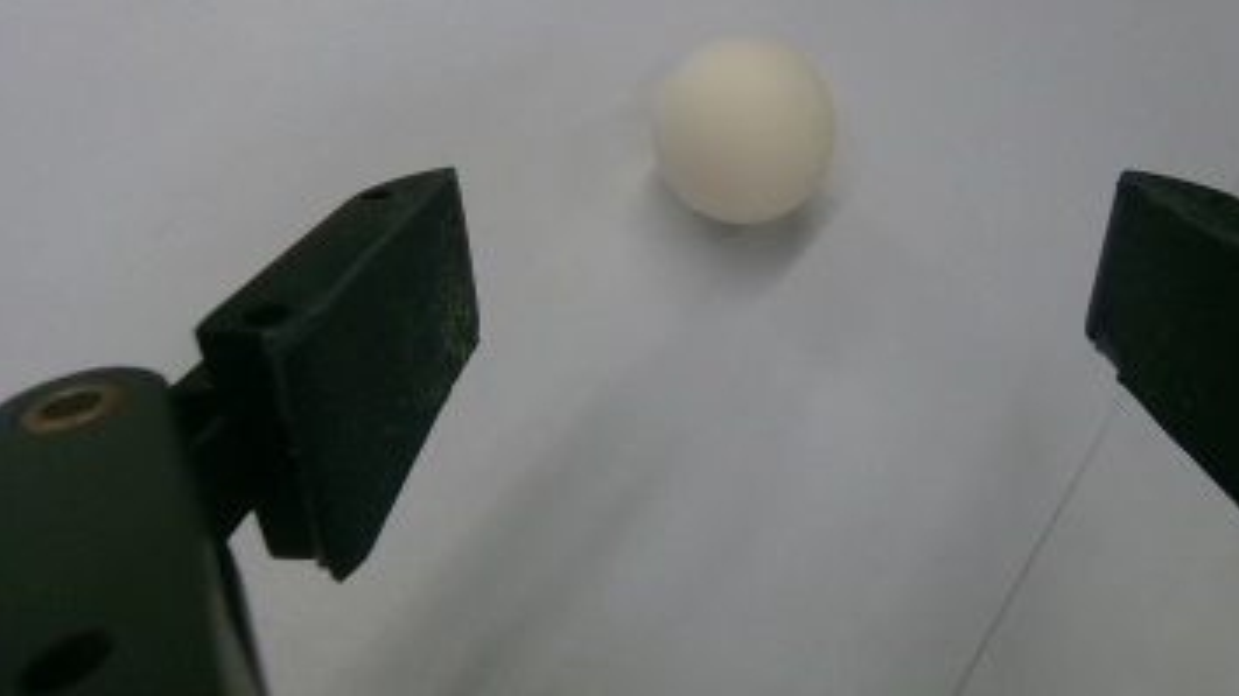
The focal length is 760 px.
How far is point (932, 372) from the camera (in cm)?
16.8
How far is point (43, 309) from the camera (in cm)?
14.5
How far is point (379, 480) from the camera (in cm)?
7.8
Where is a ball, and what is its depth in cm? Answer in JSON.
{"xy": [743, 131], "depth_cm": 14.9}
